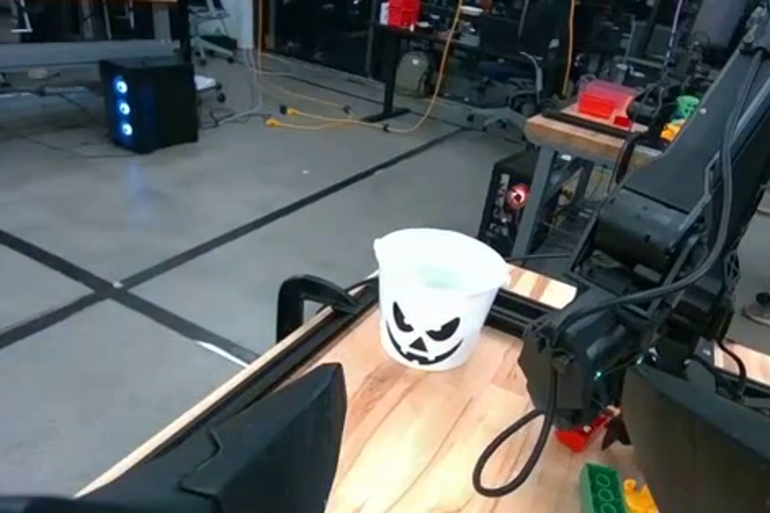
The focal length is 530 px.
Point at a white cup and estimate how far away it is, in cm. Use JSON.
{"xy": [438, 303], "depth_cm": 54.7}
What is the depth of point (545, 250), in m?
2.454
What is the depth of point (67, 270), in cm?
209.1
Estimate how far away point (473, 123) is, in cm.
497.9
